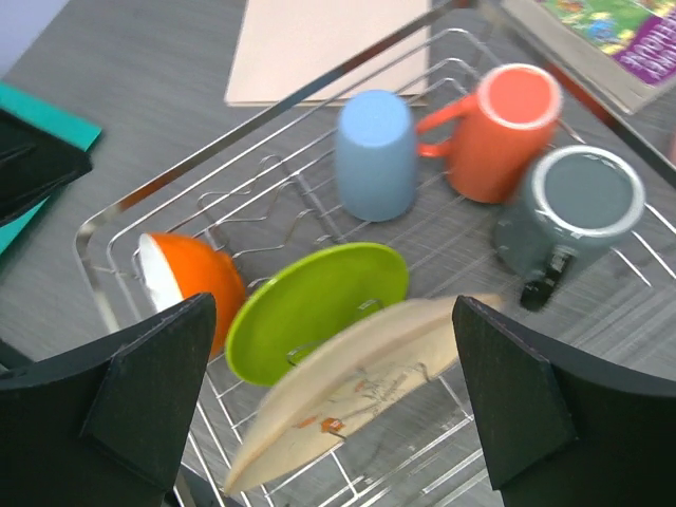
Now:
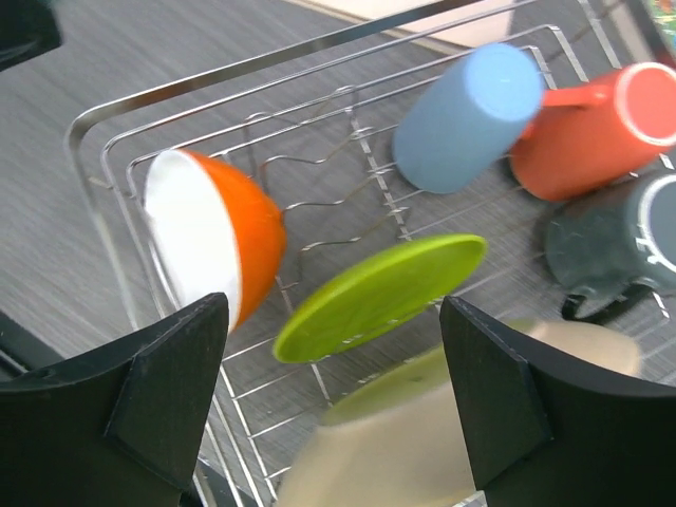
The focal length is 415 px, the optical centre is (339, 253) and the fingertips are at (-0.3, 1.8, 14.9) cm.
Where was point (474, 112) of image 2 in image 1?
[358, 148]
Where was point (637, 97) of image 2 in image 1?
[499, 96]
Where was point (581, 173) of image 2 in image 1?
[494, 171]
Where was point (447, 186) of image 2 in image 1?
[385, 212]
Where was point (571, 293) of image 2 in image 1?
[527, 280]
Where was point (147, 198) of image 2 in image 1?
[145, 276]
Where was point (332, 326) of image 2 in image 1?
[271, 340]
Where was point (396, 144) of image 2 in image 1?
[339, 190]
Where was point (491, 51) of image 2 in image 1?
[360, 98]
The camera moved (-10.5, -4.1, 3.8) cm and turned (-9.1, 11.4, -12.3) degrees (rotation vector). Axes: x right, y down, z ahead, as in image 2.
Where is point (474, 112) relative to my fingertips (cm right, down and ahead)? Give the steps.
Same point in image 1: (358, 148)
Lens distortion: small
With the camera's turn undone = (358, 148) rotated by (9.1, -11.4, 12.3) degrees = (305, 72)
Parallax in x = 305 - 474 = -169 px
Pixels from centre = 305 - 339 = -34 px
Depth = (focal length * move right - pixels from centre * move ahead) / parallax = (415 * (-10.5) - (-34) * 3.8) / (-169) = (-4357.5 - (-129.2)) / (-169) = -4228.3 / (-169) = 25.0 cm
Right of the camera = (x - centre x) * depth / focal length = (474 - 339) * 25.0 / 415 = 8.1 cm
Down from the camera = (y - centre y) * depth / focal length = (112 - 253) * 25.0 / 415 = -8.5 cm
From the fingertips = (right, down, depth) - fingertips = (8.1, -8.5, 25.0) - (-0.3, 1.8, 14.9) = (8.4, -10.3, 10.1) cm
Would closing now pinch that exact spot? no
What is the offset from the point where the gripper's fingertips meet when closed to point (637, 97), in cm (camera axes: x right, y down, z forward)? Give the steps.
Same point in image 1: (499, 96)
Lens distortion: small
With the camera's turn undone = (499, 96) rotated by (9.1, -11.4, 12.3) degrees = (454, 59)
Parallax in x = 454 - 637 = -183 px
Pixels from centre = 454 - 339 = 115 px
Depth = (focal length * move right - pixels from centre * move ahead) / parallax = (415 * (-10.5) - 115 * 3.8) / (-183) = (-4357.5 - 437) / (-183) = -4794.5 / (-183) = 26.2 cm
Right of the camera ≈ 19.1 cm
Down from the camera ≈ -9.9 cm
From the fingertips = (right, down, depth) - fingertips = (19.1, -9.9, 26.2) - (-0.3, 1.8, 14.9) = (19.4, -11.7, 11.3) cm
Would closing now pinch that exact spot? no
